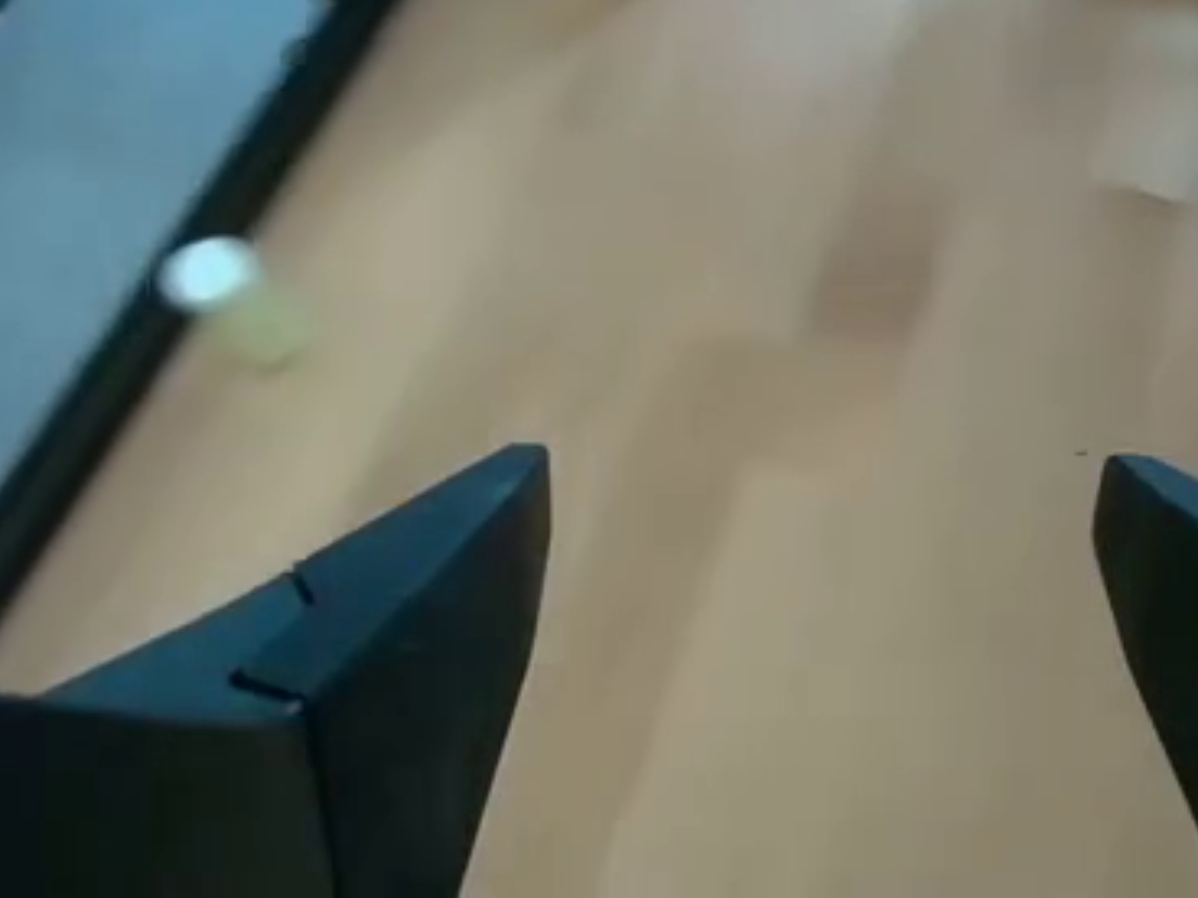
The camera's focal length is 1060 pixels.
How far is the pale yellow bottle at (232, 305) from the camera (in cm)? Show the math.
Physical size ≈ 3.0 cm
Edges: (207, 331), (262, 276)
Size in pixels = sqrt((262 - 207)^2 + (331 - 276)^2) = 78 px
Depth = focal length * physical size / size in pixels = 1060 * 3.0 / 78 = 40.8 cm
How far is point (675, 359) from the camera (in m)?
0.432
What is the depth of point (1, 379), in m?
1.346
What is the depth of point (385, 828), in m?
0.069
